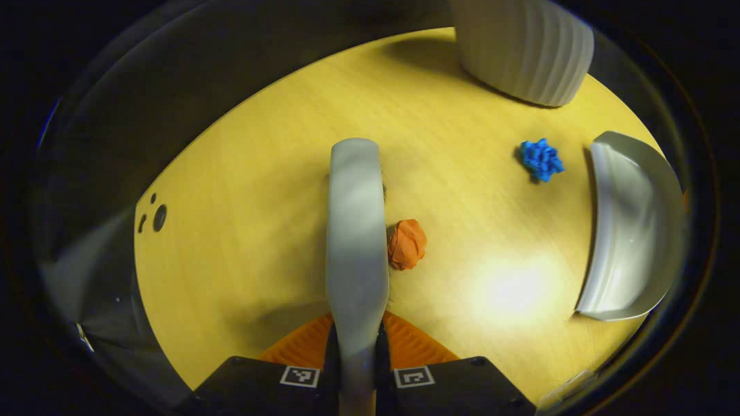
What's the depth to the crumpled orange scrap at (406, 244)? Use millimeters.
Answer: 144 millimeters
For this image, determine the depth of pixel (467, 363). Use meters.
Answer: 0.067 meters
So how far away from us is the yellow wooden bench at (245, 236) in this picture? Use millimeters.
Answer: 200 millimeters
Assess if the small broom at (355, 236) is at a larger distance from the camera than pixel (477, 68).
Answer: no
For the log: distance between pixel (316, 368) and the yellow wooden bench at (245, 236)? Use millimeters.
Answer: 177 millimeters
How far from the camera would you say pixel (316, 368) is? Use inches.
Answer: 2.6 inches
